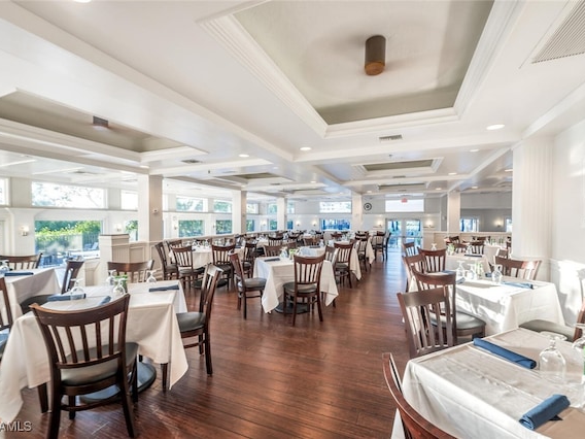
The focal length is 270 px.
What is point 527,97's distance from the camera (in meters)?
2.82

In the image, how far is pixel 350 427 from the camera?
1.92 meters

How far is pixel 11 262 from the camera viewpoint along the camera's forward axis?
4.16 m

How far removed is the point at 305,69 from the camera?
284 centimetres

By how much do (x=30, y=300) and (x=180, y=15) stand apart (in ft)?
12.1

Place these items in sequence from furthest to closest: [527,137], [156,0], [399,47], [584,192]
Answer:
1. [527,137]
2. [584,192]
3. [399,47]
4. [156,0]

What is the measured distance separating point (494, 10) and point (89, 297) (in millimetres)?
3900

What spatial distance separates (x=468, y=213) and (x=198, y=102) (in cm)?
1552

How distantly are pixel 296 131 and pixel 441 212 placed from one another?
13.2 metres

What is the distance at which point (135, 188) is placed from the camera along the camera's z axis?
35.4 ft

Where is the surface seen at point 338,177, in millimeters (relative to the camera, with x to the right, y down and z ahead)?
(1367, -1250, 8019)

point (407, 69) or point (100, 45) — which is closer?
point (100, 45)

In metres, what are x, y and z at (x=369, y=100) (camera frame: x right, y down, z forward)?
(1.03, -1.59, 3.59)

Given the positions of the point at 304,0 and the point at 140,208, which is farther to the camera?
the point at 140,208

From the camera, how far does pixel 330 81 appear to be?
3.11 metres

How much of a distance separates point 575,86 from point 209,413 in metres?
4.39

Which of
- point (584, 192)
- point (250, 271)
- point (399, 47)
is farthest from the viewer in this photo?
point (250, 271)

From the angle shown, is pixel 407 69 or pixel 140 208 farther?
pixel 140 208

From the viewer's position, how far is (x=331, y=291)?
4.31 m

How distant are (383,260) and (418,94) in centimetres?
688

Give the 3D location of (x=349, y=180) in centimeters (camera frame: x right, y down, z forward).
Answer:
(183, -124, 861)

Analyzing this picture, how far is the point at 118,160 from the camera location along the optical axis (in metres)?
5.43

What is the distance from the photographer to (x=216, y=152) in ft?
15.7
